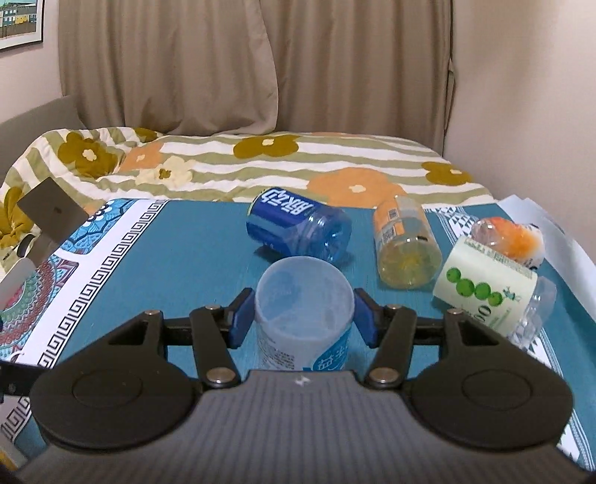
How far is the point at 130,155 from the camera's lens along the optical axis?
3.614 feet

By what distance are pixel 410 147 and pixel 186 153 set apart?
981 mm

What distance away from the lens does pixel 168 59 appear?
1.14m

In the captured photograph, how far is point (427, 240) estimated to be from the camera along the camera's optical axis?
0.22 metres

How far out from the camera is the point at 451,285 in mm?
201

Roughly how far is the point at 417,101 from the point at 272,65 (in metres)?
0.78

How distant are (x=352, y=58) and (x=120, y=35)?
1267mm

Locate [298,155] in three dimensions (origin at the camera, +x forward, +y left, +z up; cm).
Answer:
(98.4, 1.1, 27.2)

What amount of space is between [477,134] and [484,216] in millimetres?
897

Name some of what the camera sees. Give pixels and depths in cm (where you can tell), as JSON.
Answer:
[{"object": "flowered bed", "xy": [261, 160], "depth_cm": 96.9}, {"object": "white plastic cup", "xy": [304, 320]}, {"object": "teal tablecloth", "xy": [186, 268], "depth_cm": 27.1}]

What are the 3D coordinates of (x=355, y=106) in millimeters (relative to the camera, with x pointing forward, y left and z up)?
(1322, -283, 644)

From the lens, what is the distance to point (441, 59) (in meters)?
1.07

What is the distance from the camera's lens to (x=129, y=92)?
1.19 m

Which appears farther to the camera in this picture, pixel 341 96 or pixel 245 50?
pixel 341 96

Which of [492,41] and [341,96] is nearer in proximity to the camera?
[492,41]

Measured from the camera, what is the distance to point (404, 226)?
9.19 inches

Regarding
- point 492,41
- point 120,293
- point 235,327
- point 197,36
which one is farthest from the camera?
point 197,36

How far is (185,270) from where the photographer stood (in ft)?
0.88
